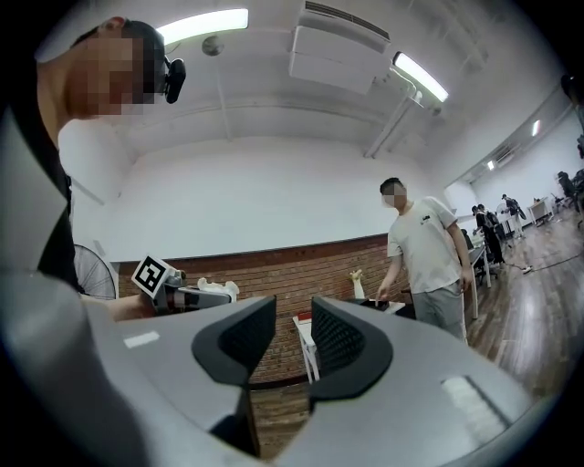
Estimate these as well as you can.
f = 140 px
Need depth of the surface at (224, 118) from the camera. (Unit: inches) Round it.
52 inches
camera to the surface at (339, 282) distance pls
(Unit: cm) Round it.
142 centimetres
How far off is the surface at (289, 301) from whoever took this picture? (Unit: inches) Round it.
50 inches
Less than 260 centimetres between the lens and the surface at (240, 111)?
yes
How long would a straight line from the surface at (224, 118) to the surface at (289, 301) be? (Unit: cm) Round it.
225 centimetres
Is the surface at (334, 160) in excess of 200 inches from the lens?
no
